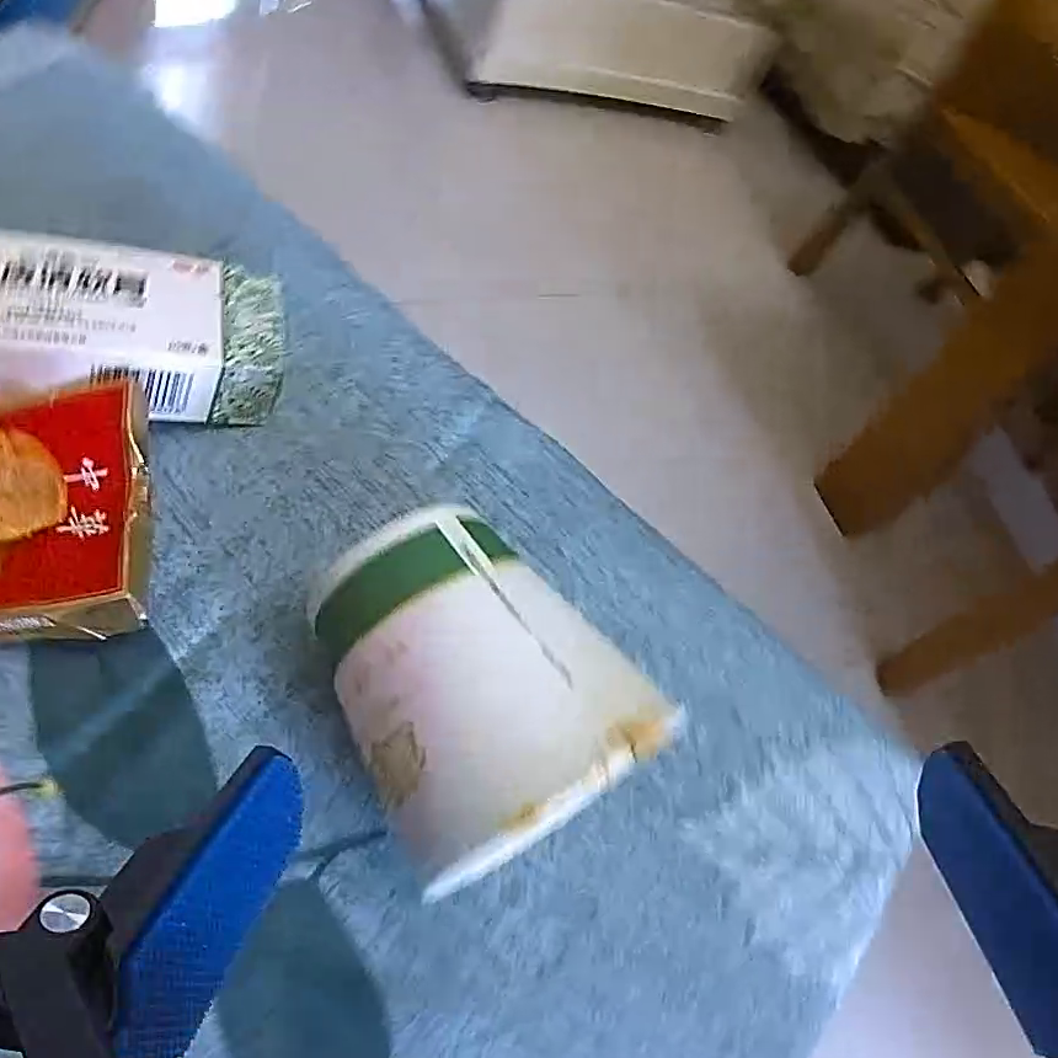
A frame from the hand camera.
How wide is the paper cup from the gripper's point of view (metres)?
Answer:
0.059 meters.
